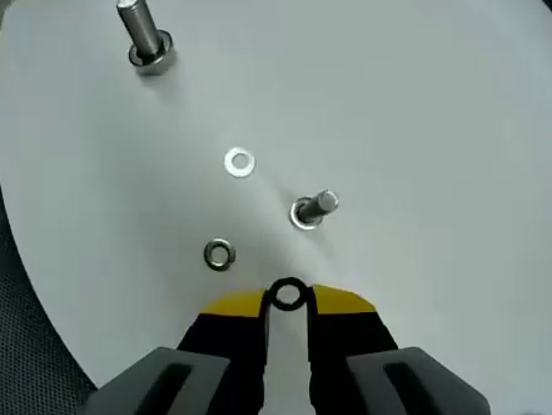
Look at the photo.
**Question:** how far is it point (85, 176) to point (347, 296)
Report lengths in centimeters. Roughly is fine. Number only.
**Answer:** 19

**Question:** Camera-to-washer at pixel (288, 295) range (centimeters)? Roughly is fine. Number only.
**Answer:** 16

**Question:** If I'm looking through this camera, how far away is point (243, 129) (centimeters)? Roughly is fine. Number only.
**Answer:** 17

**Question:** The washer at pixel (288, 295) and point (140, 23): distance (centimeters)? Roughly is fine. Number only.
**Answer:** 20

